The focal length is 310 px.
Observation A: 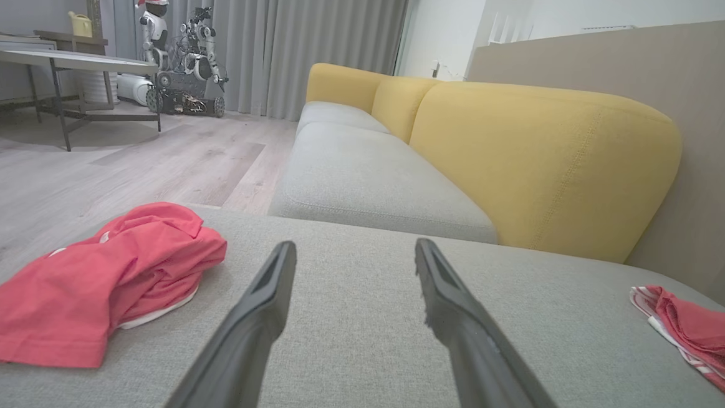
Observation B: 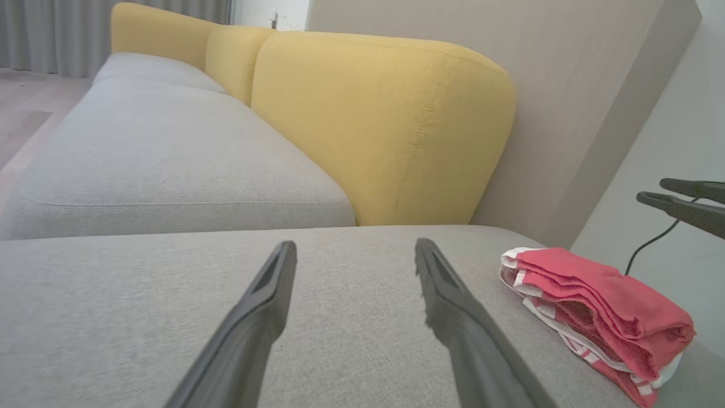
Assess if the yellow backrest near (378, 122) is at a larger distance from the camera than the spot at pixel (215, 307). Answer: Yes.
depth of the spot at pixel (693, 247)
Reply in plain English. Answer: About 651 mm from the camera.
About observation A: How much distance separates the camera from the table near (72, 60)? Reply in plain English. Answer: Maybe 1452 mm.
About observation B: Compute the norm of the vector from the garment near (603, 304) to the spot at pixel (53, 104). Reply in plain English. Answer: That's roughly 2634 mm.
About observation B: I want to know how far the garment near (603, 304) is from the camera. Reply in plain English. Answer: Roughly 274 mm.
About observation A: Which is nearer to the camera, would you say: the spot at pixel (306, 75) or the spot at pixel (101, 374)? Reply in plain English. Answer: It's the spot at pixel (101, 374).
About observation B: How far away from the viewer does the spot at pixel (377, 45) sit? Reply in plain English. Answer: The depth is 724 mm.
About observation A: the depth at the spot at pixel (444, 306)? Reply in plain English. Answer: 77 mm or so.
